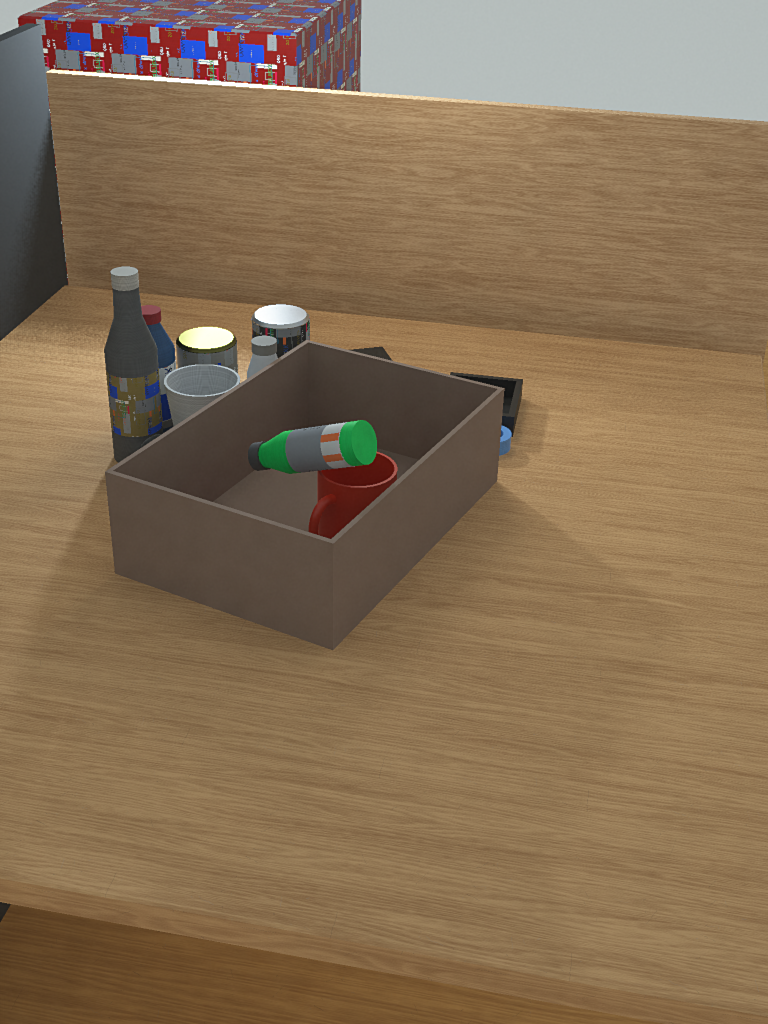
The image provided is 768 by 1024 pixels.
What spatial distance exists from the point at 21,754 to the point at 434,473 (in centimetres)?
49.9

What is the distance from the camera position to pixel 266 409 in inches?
59.79

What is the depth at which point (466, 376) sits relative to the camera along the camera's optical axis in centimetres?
171.2

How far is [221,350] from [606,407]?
507 millimetres

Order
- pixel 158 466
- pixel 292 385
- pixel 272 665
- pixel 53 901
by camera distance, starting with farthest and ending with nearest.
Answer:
pixel 292 385, pixel 158 466, pixel 272 665, pixel 53 901

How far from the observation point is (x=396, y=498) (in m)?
1.279

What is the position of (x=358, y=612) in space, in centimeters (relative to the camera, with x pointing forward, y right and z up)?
(127.0, -2.5, -9.8)

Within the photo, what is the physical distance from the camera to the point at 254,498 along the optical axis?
4.840ft

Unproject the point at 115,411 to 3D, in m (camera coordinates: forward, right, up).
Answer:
(1.507, -0.310, 0.116)

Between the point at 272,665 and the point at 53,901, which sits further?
the point at 272,665

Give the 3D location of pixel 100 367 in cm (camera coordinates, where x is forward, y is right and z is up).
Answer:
(177.3, -38.5, 19.6)

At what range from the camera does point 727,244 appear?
184.6cm

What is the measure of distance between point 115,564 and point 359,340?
65.9 centimetres

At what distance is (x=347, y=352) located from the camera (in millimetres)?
1543

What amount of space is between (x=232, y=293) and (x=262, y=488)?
25.06 inches

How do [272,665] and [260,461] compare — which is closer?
[272,665]

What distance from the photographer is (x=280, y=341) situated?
164.3 cm

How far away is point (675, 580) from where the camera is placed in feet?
4.451

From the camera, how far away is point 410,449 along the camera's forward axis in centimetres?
156.2

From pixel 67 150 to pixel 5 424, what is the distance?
56.3cm

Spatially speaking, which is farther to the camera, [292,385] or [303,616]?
[292,385]

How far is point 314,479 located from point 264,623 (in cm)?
28.9

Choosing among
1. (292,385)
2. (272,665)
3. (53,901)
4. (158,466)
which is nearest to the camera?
(53,901)
